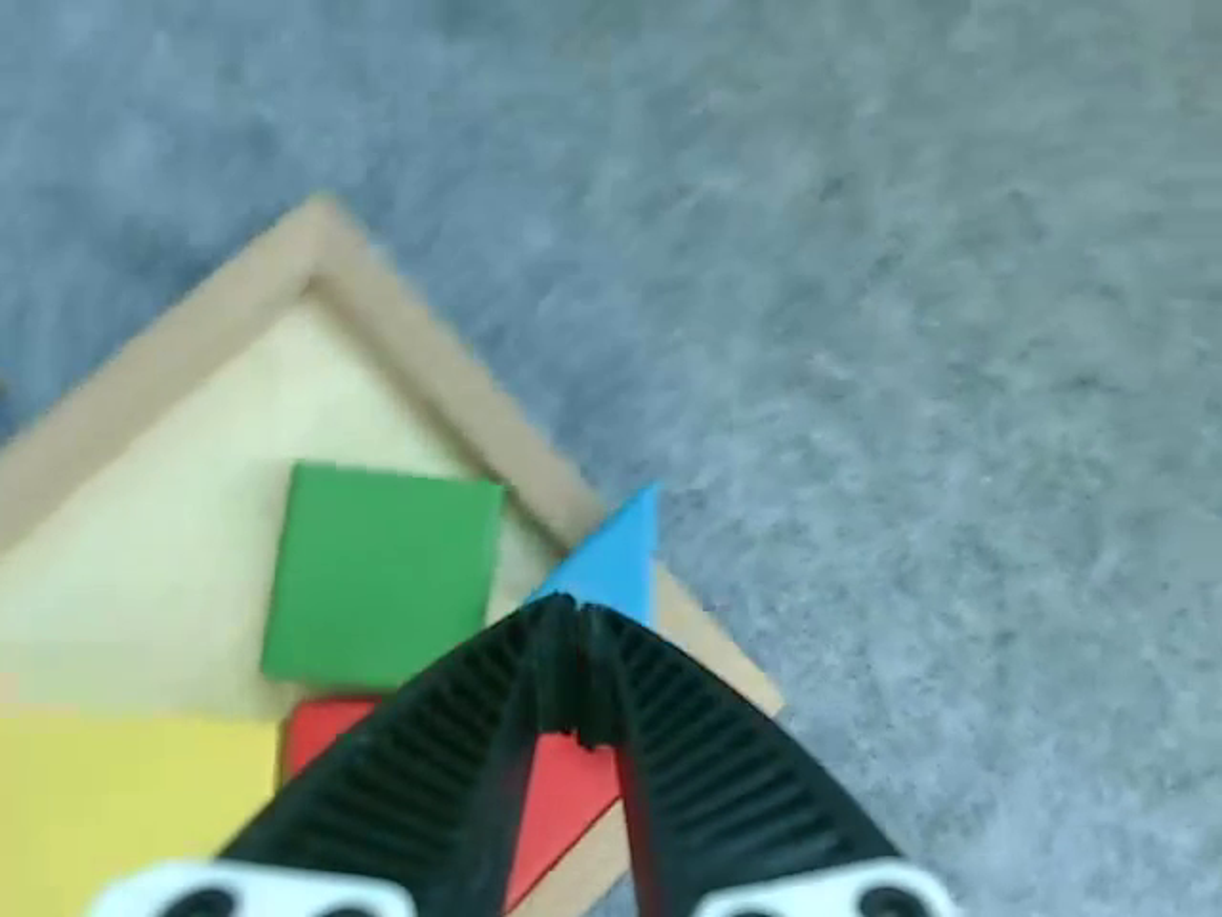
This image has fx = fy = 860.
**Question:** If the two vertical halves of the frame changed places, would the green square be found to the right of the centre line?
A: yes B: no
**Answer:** A

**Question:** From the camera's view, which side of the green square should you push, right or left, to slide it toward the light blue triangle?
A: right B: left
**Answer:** B

